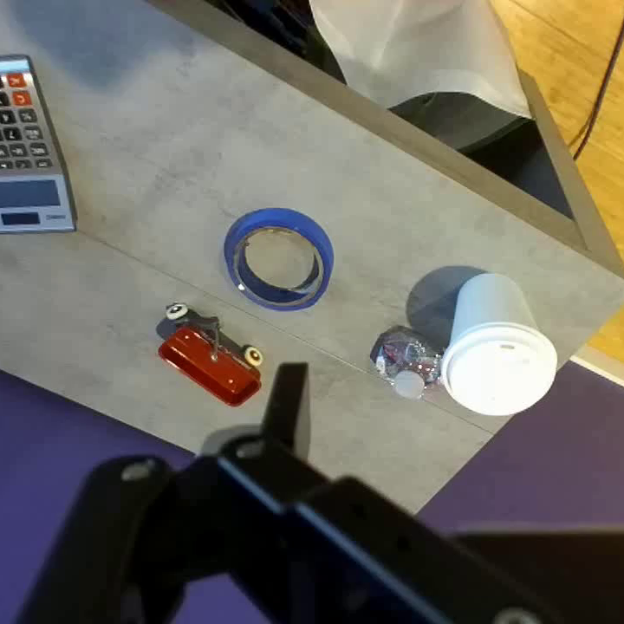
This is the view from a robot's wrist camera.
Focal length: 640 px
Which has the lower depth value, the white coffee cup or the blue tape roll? The white coffee cup
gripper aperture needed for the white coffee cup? 8.3 cm
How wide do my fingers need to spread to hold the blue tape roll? 9.7 cm
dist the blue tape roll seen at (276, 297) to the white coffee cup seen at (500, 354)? 22.6 cm
